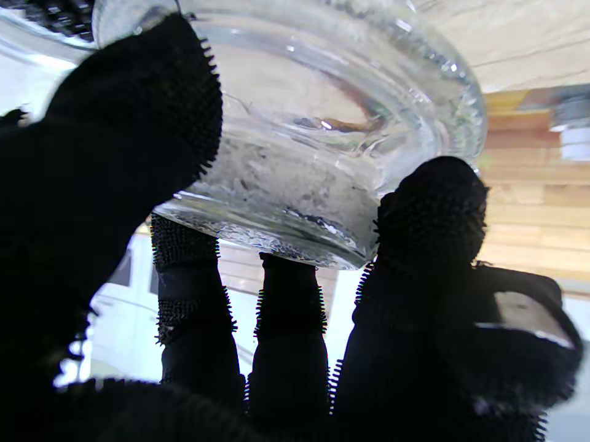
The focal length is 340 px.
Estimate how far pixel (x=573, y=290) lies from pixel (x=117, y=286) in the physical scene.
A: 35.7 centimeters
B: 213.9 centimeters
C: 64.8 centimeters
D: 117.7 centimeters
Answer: D: 117.7 centimeters
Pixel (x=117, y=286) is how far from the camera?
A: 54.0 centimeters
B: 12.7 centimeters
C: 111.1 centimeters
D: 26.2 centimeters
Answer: C: 111.1 centimeters
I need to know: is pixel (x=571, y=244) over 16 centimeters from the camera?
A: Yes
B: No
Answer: A: Yes
